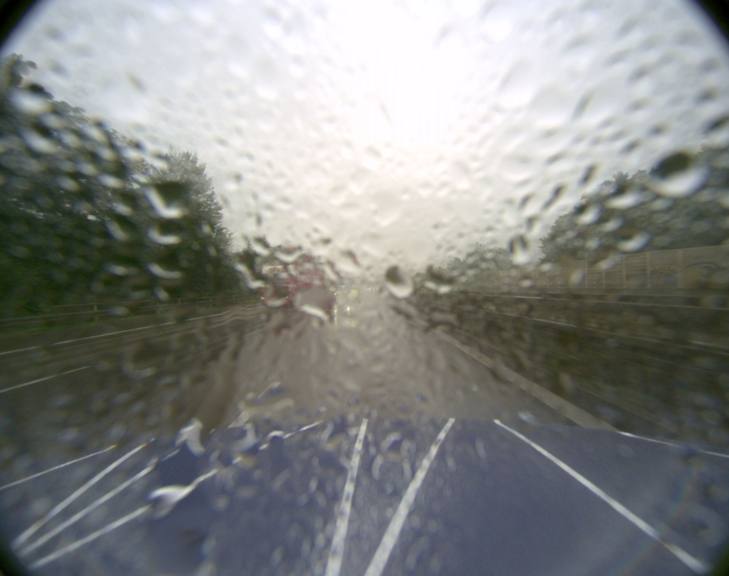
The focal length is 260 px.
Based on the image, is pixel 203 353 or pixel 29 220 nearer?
pixel 203 353

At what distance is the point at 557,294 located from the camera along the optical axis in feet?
100.0

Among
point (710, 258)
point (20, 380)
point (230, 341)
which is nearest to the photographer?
point (20, 380)

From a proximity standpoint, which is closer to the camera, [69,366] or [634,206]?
[69,366]

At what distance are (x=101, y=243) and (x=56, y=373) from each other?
19919mm

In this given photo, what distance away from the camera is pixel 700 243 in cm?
2056

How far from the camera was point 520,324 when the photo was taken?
738cm

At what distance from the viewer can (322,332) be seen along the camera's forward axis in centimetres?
987

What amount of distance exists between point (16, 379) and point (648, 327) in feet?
35.6

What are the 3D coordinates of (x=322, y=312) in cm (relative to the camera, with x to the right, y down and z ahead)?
(-305, 151, 1781)

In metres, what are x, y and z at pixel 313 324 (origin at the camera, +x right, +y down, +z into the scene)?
(-2.46, 1.56, 11.94)

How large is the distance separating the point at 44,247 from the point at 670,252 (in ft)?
145

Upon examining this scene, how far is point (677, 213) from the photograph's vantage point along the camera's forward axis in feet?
71.9

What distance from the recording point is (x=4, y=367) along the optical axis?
20.6 feet

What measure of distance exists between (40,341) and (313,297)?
63.4 feet

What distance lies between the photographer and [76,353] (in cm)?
745

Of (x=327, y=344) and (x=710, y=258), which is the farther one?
(x=710, y=258)

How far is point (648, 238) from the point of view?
23.3 m

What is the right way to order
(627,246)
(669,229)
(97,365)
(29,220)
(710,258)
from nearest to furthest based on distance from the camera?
(97,365) → (29,220) → (710,258) → (669,229) → (627,246)

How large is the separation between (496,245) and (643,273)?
51.1 m

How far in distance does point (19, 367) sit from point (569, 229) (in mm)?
65018

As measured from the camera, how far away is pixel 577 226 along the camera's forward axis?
4778 centimetres

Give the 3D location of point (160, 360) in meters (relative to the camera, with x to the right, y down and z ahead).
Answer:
(-5.07, 1.71, 6.32)
